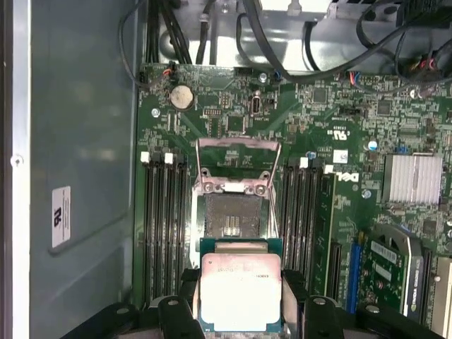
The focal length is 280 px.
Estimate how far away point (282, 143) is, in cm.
25.5
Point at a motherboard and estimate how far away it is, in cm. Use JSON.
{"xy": [328, 167], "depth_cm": 23.4}
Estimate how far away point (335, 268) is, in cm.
25.3
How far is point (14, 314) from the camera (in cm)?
11.1
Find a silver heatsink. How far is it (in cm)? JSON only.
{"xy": [412, 176], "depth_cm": 24.5}
